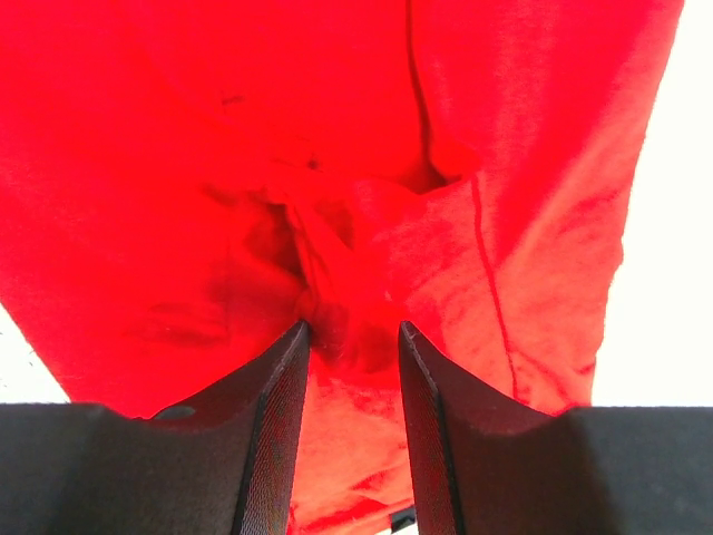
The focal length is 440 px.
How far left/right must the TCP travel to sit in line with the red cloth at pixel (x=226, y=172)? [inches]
1.5 inches to the left.
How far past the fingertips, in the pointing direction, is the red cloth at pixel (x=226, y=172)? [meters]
0.025 meters.
